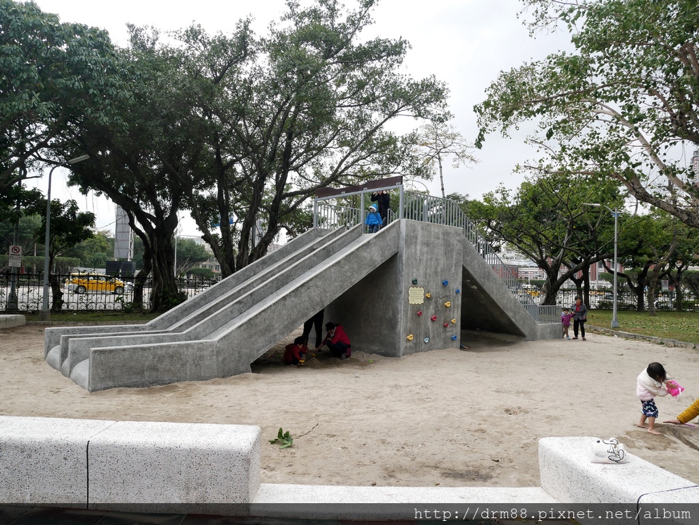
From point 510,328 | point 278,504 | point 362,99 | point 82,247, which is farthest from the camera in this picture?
point 82,247

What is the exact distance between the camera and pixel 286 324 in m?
9.73

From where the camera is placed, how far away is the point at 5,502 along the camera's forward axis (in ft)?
11.5

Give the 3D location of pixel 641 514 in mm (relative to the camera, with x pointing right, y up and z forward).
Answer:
(1734, -1497, 2896)

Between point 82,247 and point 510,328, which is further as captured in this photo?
point 82,247

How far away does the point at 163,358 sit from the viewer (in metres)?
8.27

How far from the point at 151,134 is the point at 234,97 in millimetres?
3212

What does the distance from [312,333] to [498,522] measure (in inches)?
442

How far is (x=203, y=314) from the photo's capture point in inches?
441

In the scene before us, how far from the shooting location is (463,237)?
13.6m

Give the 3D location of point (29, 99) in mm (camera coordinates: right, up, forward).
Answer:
(-8642, 4399, 13141)

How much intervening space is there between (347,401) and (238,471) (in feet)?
14.2

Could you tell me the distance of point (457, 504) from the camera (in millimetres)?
3570

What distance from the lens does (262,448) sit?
5.28 meters

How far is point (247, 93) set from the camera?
1688cm

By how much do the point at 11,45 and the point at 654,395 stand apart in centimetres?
1642

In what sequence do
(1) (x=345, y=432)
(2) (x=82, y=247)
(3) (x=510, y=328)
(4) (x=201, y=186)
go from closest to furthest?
(1) (x=345, y=432) < (3) (x=510, y=328) < (4) (x=201, y=186) < (2) (x=82, y=247)

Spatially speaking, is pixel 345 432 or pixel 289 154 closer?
pixel 345 432

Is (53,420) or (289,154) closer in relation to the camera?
(53,420)

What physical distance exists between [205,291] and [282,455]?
7875mm

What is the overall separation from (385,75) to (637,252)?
24.2 meters

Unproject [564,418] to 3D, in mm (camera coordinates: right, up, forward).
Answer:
(3027, -2204, 6871)

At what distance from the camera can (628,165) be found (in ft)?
40.8
